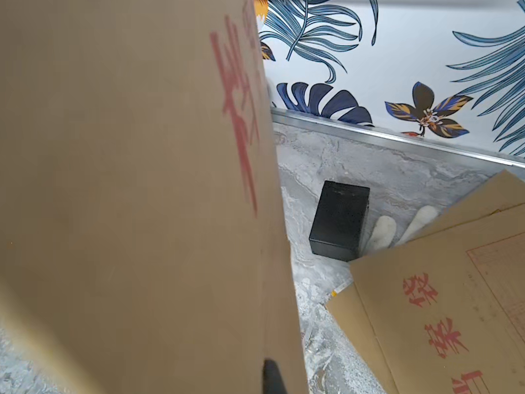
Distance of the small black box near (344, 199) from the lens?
roughly 50.2 cm

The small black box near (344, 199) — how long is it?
roughly 10.8 cm

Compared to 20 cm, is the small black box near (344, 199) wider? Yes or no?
no

